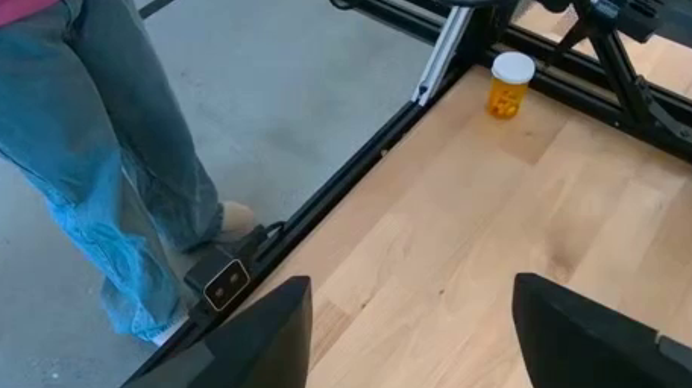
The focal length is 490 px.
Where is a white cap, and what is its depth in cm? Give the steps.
Position in the image: (515, 67)
Endpoints: (497, 59), (532, 77)
Size in pixels = √((532 - 497)² + (77 - 59)²) = 39 px
Physical size ≈ 4.4 cm
Depth = focal length × physical size / size in pixels = 490 × 4.4 / 39 = 55.3 cm
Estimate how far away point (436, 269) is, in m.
0.49
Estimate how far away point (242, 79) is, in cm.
179.1
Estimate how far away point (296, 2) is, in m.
2.04
